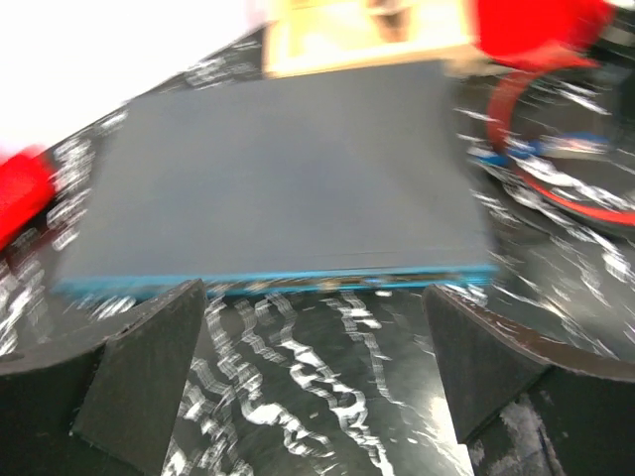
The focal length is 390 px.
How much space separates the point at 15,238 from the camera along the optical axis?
0.503 meters

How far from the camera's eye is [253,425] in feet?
1.130

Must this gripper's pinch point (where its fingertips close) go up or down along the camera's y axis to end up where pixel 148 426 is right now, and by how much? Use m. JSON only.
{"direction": "down", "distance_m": 0.030}

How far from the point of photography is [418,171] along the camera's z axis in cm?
39.8

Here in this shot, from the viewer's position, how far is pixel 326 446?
0.327 metres

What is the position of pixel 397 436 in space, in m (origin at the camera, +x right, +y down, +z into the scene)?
(0.066, 0.164, 0.323)

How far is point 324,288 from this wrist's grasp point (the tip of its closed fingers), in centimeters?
23.6

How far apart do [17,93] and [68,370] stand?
2.039 feet

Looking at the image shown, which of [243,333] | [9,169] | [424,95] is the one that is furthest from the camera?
[9,169]

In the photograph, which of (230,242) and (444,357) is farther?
(230,242)

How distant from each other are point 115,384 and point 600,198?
0.467 meters

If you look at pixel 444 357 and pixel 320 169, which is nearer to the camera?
pixel 444 357

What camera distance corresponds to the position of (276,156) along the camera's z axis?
0.441 m

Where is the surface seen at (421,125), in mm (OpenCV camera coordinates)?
(113, -129, 428)

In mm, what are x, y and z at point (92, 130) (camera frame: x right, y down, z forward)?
(-348, -171, 589)

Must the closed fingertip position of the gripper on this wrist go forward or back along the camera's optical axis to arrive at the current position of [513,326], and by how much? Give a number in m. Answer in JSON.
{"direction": "back", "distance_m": 0.051}

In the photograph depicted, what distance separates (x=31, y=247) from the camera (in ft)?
1.610

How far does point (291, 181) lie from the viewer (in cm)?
41.9

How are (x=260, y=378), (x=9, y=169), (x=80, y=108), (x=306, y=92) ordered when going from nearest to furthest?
(x=260, y=378) → (x=306, y=92) → (x=9, y=169) → (x=80, y=108)

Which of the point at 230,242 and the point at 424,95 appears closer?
the point at 230,242

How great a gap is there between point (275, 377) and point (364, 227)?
6.51 inches

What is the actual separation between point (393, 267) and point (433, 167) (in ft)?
0.397

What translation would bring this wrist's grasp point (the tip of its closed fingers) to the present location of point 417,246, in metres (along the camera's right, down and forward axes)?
(0.093, -0.015, 0.208)

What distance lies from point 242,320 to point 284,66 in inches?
13.11

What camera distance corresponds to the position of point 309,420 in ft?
1.113

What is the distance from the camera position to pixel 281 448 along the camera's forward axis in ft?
1.089

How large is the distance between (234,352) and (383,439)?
159 mm
